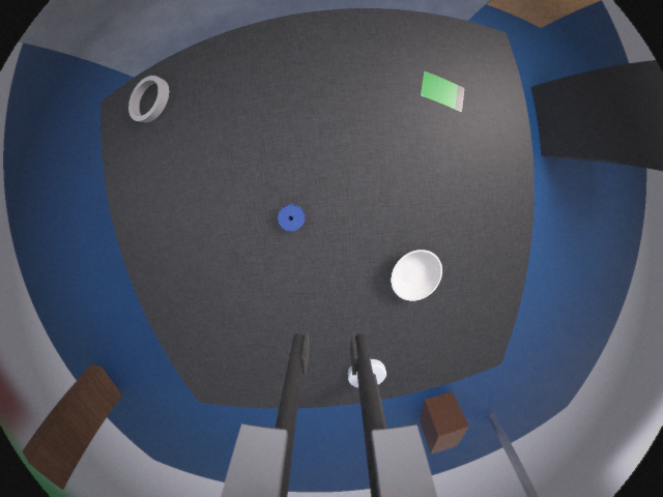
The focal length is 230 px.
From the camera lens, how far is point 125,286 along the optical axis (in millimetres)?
1133

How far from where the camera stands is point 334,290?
430 mm

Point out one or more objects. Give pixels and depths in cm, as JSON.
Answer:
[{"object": "bowl", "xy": [416, 274], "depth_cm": 42.0}, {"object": "card", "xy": [442, 91], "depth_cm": 31.9}, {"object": "gear", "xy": [288, 221], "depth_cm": 37.4}]

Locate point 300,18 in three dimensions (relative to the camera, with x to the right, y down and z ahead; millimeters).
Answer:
(-55, -415, 272)

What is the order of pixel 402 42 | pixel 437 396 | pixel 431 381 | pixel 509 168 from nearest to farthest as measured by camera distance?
pixel 402 42 < pixel 509 168 < pixel 431 381 < pixel 437 396

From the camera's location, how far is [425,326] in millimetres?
463

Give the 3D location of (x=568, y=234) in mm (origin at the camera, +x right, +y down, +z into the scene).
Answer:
(1734, -102, 1079)

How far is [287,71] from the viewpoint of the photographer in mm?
309

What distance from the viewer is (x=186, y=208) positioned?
37.6cm

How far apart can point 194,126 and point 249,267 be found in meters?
0.28

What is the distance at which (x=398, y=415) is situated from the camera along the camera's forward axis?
60.14 inches

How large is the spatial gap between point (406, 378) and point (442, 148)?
53.4cm

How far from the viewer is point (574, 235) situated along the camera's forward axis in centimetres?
108.3

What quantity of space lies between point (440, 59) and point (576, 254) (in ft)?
6.53

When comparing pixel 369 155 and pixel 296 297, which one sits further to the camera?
pixel 296 297

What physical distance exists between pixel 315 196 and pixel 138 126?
0.41 meters

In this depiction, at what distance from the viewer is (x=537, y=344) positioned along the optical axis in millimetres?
1386

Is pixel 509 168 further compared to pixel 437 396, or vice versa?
pixel 437 396
